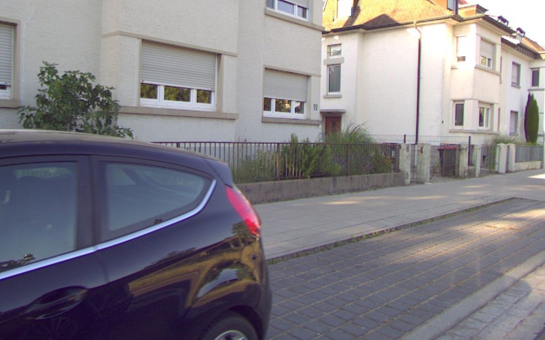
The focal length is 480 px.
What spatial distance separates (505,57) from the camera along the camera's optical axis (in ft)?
104

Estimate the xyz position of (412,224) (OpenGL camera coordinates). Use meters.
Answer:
(2.26, -0.85, -8.50)

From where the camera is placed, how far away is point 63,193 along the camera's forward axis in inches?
125

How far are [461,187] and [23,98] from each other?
1127 centimetres

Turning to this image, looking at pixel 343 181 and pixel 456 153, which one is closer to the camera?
pixel 343 181

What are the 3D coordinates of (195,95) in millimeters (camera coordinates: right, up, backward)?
(-1826, 1702, -11149)

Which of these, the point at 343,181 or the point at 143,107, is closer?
the point at 143,107

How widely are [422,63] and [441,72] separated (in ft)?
3.23

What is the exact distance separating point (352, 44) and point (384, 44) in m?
1.61

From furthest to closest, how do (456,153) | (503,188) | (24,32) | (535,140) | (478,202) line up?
(535,140)
(456,153)
(503,188)
(478,202)
(24,32)

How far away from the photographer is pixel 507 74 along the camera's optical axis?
31932 millimetres

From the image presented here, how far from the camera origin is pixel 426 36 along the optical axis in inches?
976

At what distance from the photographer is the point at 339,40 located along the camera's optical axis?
27.0 m

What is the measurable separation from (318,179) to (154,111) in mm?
3900

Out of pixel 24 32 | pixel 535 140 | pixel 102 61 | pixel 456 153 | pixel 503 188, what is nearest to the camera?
pixel 24 32

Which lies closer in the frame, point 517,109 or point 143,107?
point 143,107

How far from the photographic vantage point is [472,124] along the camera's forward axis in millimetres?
24918

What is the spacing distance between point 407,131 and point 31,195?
954 inches

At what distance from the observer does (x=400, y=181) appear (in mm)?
14126

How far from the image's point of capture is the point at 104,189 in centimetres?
300

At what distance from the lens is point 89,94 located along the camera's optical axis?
28.7ft

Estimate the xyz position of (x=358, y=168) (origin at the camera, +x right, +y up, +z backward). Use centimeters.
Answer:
(215, 6, -1287)

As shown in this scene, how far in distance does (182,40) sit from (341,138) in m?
5.77
